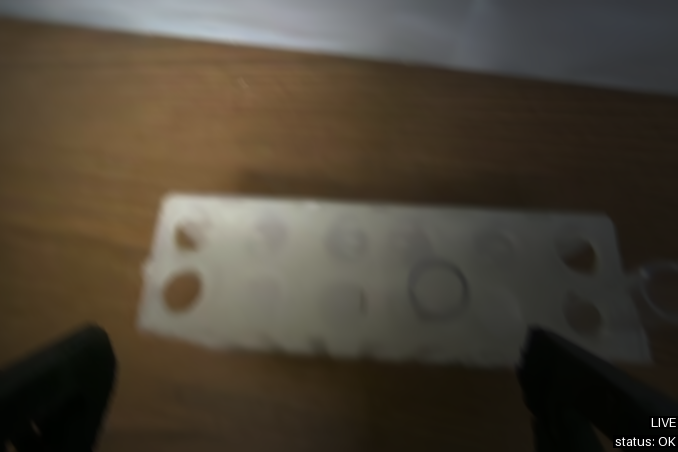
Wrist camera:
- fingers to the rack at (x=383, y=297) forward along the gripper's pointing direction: 2 in
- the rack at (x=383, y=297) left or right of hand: right
